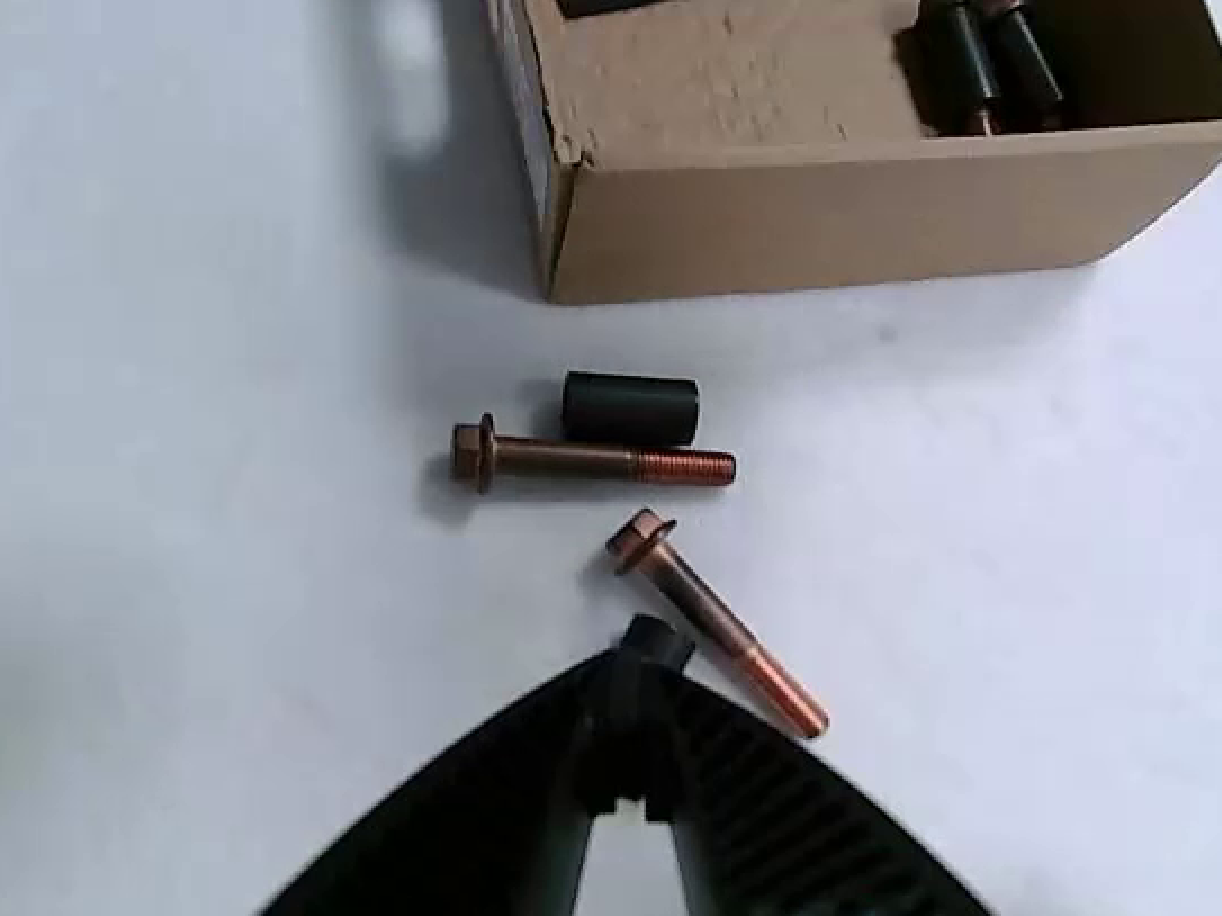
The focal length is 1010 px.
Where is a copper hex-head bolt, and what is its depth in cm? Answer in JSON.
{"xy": [642, 548], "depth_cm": 25.1}
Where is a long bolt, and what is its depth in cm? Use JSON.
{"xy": [482, 453], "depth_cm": 24.6}
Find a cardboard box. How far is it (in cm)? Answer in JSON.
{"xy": [667, 178], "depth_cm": 22.7}
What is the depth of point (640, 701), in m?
0.12
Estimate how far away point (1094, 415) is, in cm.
31.3
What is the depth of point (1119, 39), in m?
0.32
